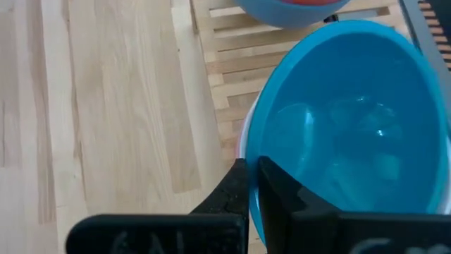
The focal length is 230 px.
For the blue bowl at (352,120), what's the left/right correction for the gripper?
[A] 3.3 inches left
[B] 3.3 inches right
B
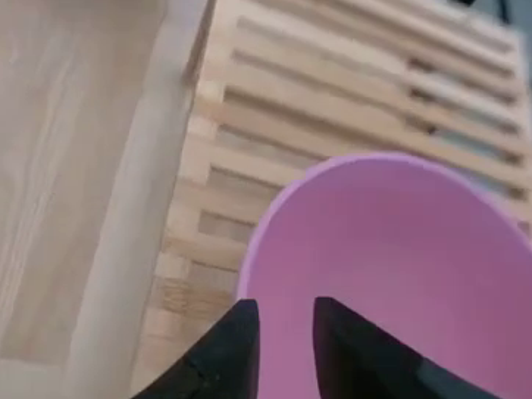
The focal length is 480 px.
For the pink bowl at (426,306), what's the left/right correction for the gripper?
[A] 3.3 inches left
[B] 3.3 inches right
B
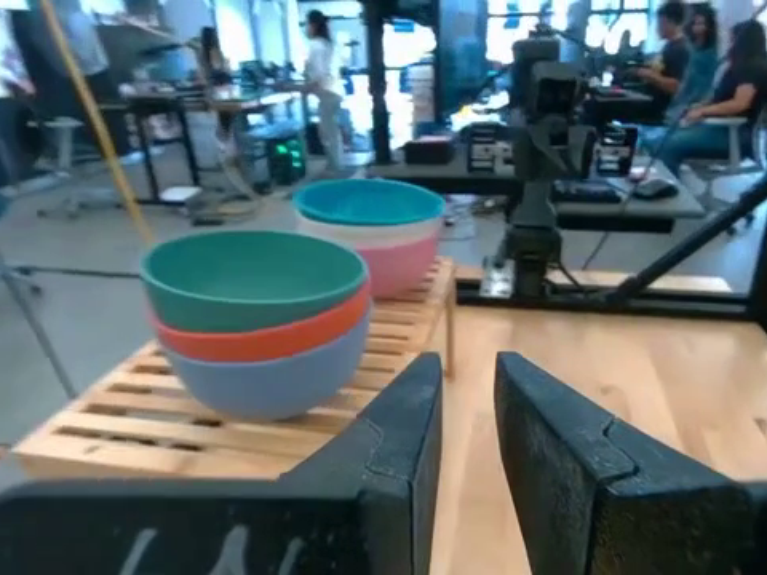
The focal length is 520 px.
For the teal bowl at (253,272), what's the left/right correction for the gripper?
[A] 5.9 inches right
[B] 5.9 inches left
B
